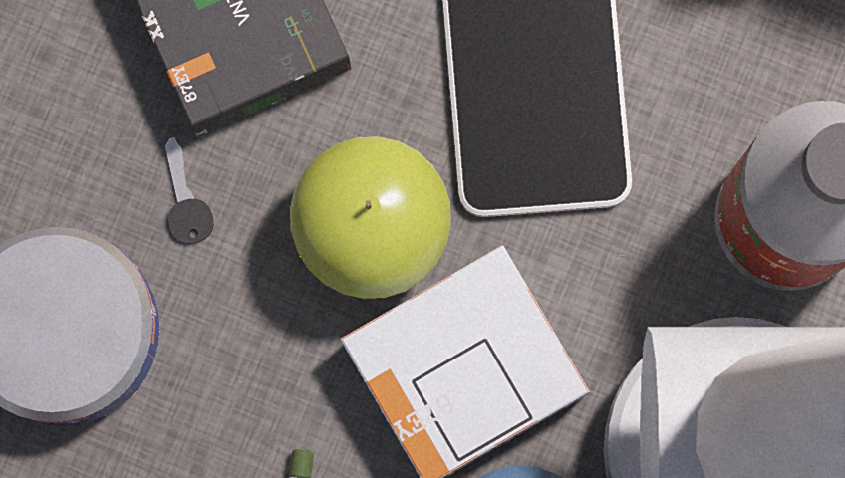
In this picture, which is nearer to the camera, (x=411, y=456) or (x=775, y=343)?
(x=775, y=343)

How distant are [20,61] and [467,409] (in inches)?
10.20

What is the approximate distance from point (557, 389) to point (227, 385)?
148 millimetres

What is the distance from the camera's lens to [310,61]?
106.4 centimetres

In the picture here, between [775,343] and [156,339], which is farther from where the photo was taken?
[156,339]

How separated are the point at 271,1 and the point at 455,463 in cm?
21.9

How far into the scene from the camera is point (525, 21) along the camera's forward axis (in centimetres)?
108.7

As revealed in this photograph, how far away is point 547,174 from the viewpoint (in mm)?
1078

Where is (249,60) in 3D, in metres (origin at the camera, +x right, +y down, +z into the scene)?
(-0.076, -0.079, 1.064)

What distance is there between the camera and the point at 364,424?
1071 millimetres

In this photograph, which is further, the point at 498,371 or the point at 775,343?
the point at 498,371

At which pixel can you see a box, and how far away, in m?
(464, 365), 1.045 m

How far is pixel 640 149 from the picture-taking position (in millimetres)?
1087

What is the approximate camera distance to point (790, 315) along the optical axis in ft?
3.533

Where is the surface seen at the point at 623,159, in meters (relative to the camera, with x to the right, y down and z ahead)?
(0.090, -0.035, 1.078)

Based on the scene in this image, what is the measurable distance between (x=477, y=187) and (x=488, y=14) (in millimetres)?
79

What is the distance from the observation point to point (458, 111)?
1082 mm

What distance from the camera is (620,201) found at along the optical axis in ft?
3.535
